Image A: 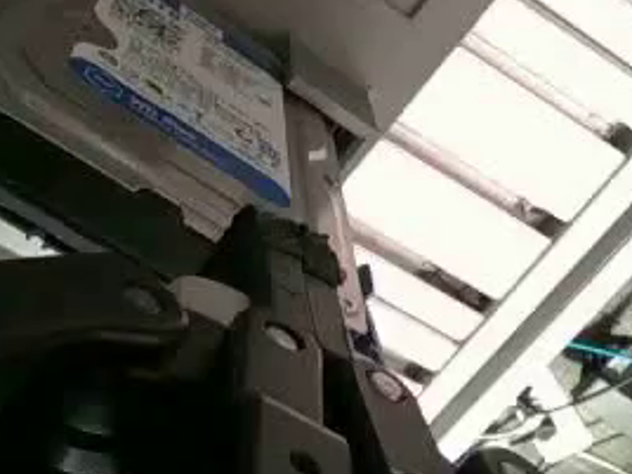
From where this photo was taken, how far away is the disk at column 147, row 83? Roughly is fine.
218 mm
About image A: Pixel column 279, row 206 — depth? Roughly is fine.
212 mm
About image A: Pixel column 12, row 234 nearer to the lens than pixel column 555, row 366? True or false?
True
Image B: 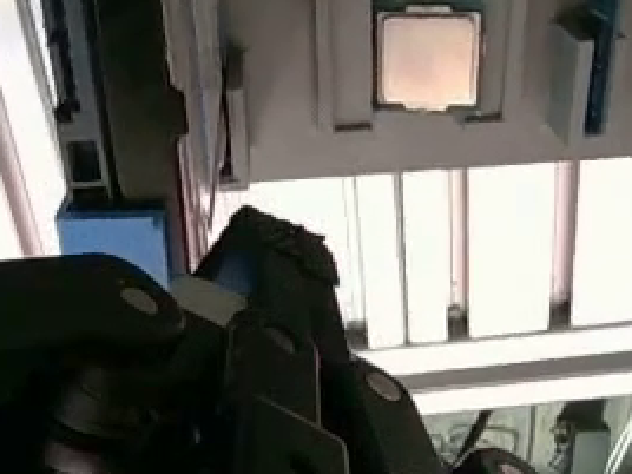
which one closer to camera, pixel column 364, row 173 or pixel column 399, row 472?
Pixel column 399, row 472
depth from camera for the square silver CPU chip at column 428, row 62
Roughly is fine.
310 mm
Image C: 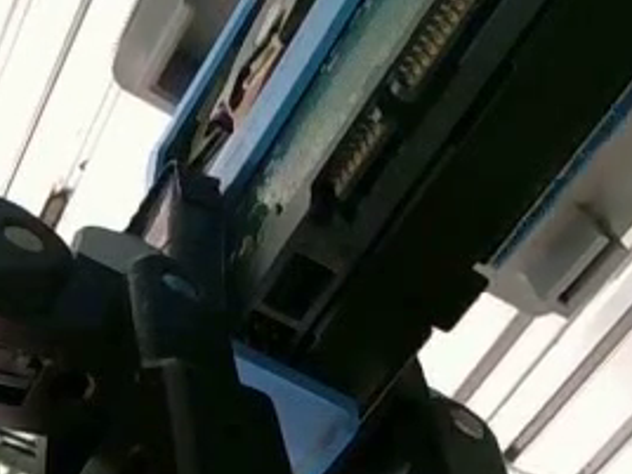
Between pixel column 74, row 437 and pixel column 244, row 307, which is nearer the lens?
Pixel column 74, row 437
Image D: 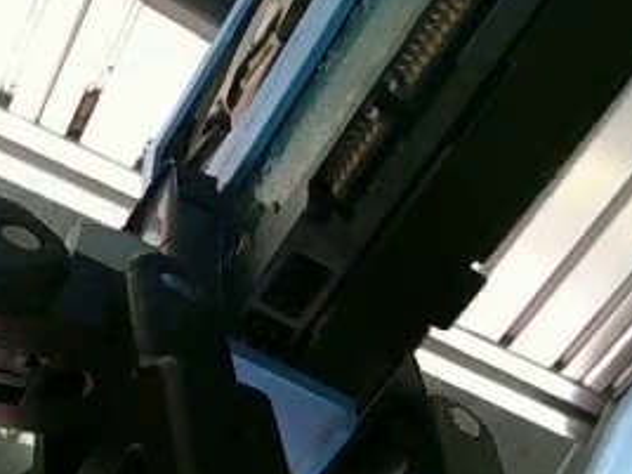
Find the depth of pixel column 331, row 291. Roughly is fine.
125 mm
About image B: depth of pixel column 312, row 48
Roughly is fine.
312 mm
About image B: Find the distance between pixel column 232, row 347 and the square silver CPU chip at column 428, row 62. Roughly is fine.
213 mm
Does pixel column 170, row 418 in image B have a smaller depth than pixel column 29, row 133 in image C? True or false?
True
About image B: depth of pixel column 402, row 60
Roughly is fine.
310 mm
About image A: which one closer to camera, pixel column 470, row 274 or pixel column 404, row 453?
Pixel column 404, row 453
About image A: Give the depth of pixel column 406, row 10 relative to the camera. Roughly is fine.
303 mm
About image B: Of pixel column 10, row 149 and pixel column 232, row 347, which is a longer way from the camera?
Pixel column 10, row 149
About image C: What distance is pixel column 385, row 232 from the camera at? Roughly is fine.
123 mm
